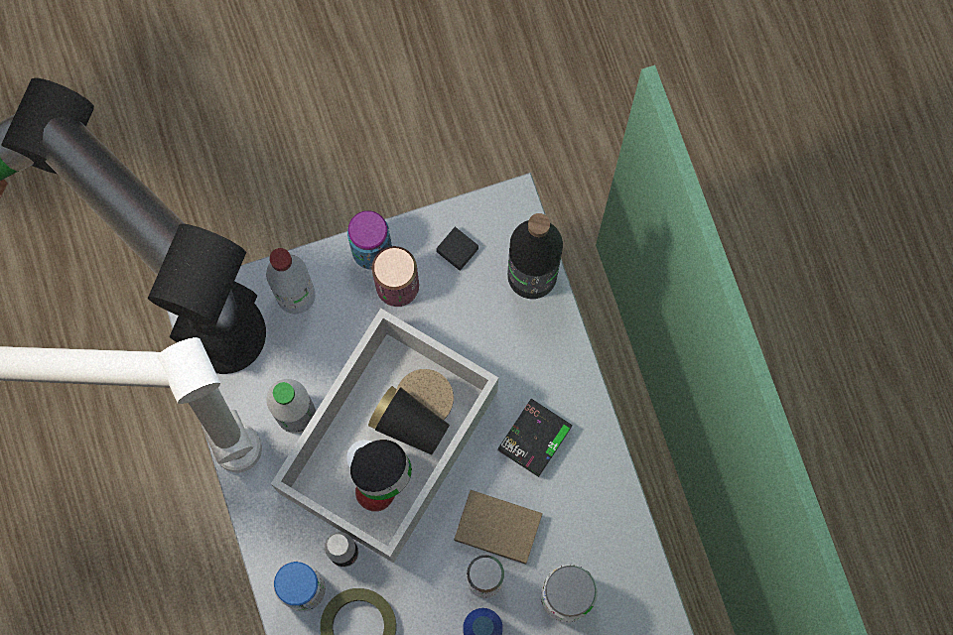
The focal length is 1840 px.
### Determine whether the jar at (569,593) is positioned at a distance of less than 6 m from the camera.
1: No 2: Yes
2

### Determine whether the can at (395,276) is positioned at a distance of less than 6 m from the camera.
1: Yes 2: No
1

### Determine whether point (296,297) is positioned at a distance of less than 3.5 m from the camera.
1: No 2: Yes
2

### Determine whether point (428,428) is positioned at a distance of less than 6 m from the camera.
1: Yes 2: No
1

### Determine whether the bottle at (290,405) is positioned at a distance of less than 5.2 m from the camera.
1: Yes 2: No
1

